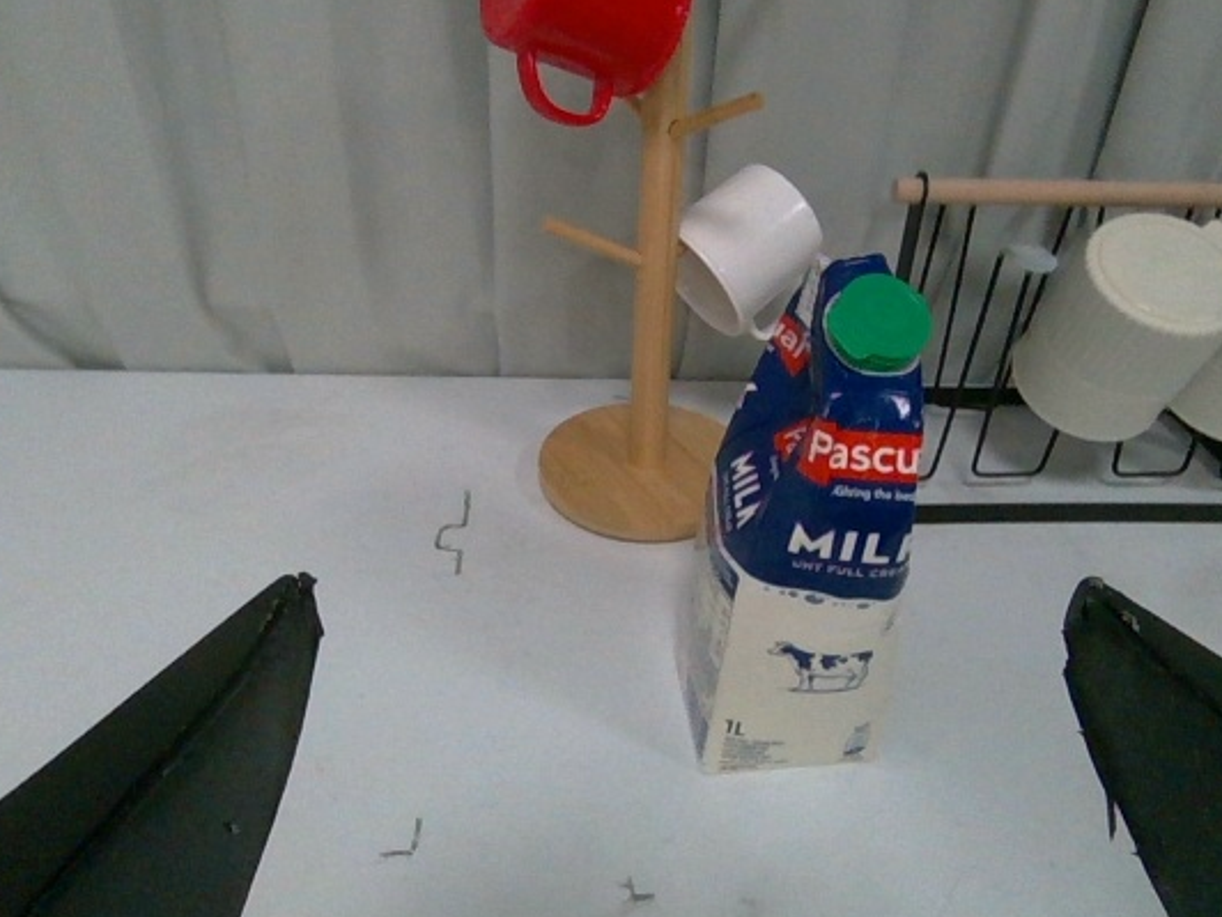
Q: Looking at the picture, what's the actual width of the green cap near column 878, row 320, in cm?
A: 3.1 cm
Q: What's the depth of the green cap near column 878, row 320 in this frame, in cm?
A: 28.0 cm
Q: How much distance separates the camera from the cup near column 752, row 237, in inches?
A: 18.4 in
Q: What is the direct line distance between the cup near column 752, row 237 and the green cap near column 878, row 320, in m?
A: 0.195 m
